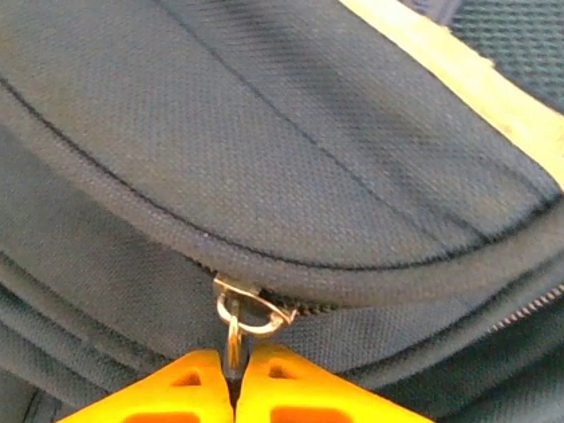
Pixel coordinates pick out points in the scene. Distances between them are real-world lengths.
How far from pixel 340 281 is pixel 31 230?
0.262 feet

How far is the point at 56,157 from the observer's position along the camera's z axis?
3.92 inches

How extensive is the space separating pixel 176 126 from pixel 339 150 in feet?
0.11

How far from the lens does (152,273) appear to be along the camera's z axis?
127mm

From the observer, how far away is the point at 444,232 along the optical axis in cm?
9.6

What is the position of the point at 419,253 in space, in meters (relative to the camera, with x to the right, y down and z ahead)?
(0.024, 0.007, 0.094)

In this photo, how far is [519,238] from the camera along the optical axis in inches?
3.69

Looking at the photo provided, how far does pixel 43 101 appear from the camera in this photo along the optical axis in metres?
0.10

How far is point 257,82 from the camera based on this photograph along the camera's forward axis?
10.6 cm

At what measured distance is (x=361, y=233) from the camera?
95 mm

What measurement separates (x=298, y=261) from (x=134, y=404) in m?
0.04

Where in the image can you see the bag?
(139, 67)

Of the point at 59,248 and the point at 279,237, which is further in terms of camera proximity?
the point at 59,248

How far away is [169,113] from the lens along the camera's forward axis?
102 millimetres

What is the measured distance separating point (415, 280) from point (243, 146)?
4.0cm

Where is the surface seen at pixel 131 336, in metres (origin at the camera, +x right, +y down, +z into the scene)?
(-0.037, 0.031, 0.129)

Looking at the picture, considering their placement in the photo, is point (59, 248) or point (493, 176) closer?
point (493, 176)
